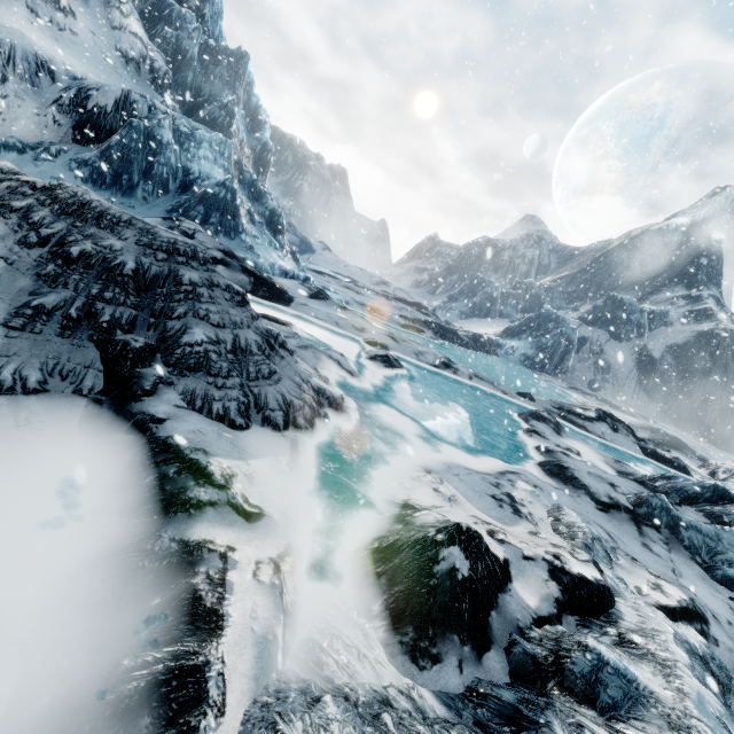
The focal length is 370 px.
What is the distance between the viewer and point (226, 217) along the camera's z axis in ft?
52.0

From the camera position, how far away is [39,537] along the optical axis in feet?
7.20

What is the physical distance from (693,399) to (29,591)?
42.1 meters

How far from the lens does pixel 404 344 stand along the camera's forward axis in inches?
505

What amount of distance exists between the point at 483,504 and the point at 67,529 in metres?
3.79

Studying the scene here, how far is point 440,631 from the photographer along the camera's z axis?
224cm

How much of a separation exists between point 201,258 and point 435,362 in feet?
29.4

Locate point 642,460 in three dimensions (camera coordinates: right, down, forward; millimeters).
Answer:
(9395, 3184, 12500)

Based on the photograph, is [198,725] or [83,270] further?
[83,270]

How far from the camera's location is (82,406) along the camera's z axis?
3.11 m

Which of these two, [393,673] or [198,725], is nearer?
[198,725]

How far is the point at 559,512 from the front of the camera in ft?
15.1

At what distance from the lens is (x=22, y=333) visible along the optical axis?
324cm

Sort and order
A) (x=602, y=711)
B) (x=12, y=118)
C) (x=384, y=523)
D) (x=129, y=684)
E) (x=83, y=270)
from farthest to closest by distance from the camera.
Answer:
(x=12, y=118) → (x=83, y=270) → (x=384, y=523) → (x=602, y=711) → (x=129, y=684)

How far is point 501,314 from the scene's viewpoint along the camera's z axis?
4731cm

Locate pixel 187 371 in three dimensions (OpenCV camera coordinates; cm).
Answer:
(-186, 4, 380)

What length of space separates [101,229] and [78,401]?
249cm

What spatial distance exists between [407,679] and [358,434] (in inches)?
136

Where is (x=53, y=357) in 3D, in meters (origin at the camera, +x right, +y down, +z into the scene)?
(-2.77, -0.09, 3.25)

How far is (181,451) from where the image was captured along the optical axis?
2.91 meters

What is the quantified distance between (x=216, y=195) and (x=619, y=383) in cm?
3439

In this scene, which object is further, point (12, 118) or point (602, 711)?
point (12, 118)

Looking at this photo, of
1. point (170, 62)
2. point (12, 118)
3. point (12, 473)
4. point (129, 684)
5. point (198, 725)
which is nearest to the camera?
point (198, 725)
